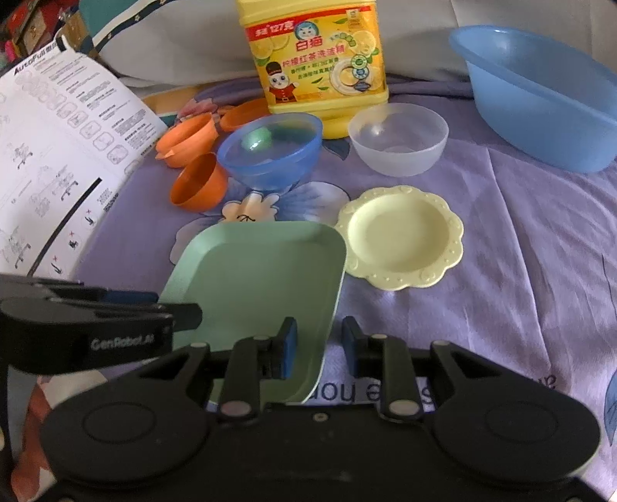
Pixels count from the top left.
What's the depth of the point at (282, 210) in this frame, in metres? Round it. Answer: About 0.25 m.
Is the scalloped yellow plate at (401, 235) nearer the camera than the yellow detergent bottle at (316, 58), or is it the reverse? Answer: The scalloped yellow plate, by the look of it.
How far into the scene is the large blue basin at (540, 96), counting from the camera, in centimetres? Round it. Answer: It's roughly 15 cm from the lens.
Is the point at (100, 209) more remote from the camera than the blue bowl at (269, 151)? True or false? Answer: true
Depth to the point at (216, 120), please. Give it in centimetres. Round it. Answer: Depth: 41 cm.
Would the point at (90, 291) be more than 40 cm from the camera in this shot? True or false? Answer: false
